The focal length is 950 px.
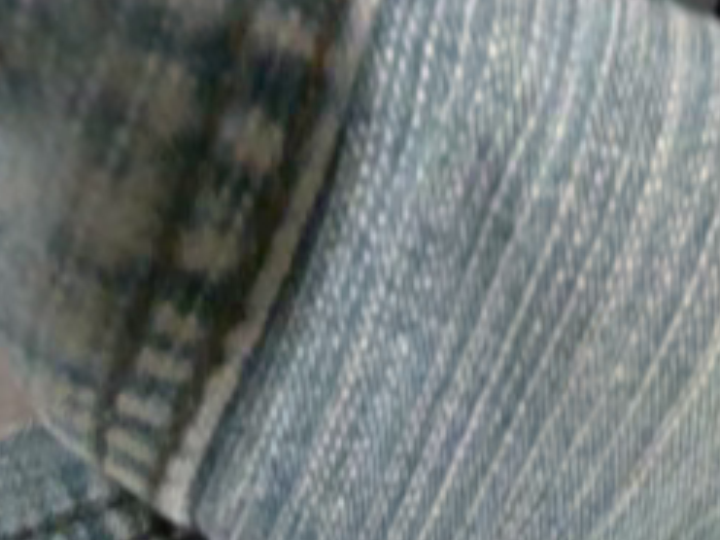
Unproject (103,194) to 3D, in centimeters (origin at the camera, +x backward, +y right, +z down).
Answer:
(-8.1, -2.0, -0.6)

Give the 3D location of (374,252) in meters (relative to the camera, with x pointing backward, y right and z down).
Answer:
(-0.075, 0.001, -0.001)

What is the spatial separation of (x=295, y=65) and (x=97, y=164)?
0.73 inches

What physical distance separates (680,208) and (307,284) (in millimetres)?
30

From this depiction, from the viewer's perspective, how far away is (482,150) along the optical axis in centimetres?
7.4

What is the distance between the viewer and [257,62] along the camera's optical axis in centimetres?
7.6

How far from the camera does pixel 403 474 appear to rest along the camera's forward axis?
3.06 inches

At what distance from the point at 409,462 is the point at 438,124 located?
0.027 metres

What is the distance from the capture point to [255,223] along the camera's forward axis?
0.076 metres

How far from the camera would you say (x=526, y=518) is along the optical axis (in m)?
0.078

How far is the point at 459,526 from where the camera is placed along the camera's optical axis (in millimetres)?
79

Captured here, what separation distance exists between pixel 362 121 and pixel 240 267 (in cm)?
1.5

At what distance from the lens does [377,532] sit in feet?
0.259

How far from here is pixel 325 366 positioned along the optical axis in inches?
3.01

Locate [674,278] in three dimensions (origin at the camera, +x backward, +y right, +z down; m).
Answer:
(-0.074, 0.025, 0.001)

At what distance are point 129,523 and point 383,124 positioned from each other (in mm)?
42

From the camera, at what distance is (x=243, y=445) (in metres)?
0.078
